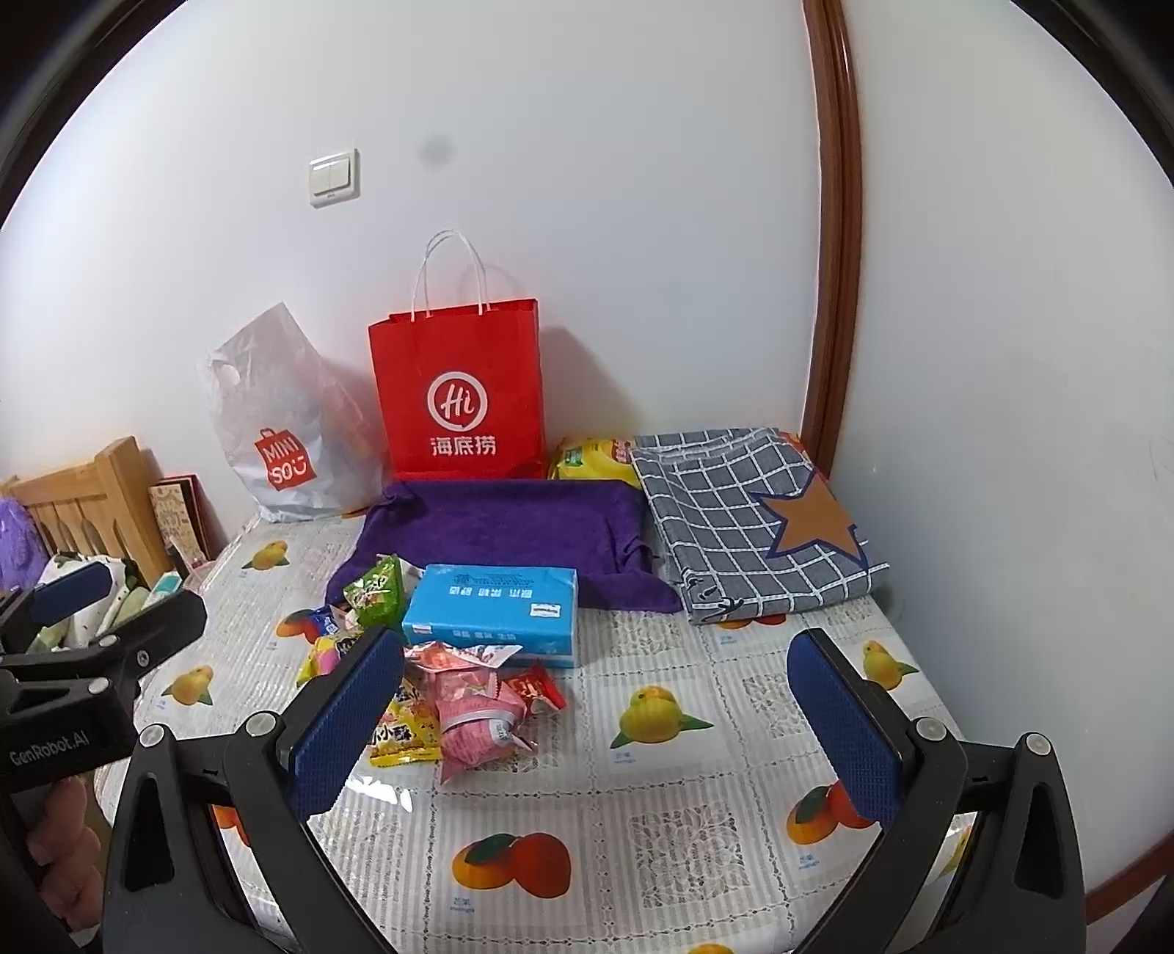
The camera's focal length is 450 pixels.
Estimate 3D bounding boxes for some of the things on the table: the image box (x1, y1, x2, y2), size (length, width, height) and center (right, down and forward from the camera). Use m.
- pink snack package: [431, 670, 535, 783]; [0.091, 0.077, 0.060]; [-0.086, 0.184, 0.308] m

